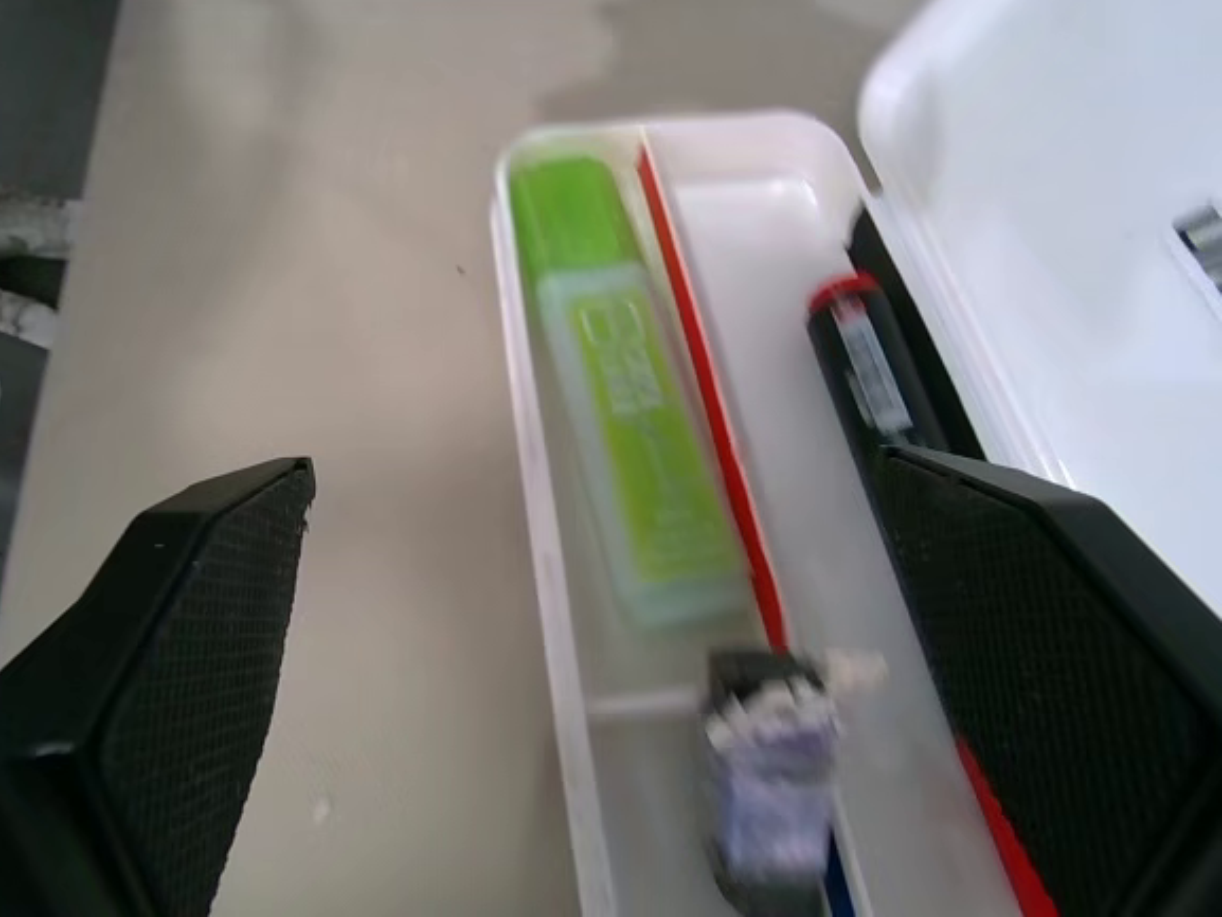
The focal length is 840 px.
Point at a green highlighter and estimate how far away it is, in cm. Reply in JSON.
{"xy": [651, 473], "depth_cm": 16.3}
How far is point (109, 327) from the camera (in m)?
0.197
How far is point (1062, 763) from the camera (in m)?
0.069
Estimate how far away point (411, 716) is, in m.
0.152
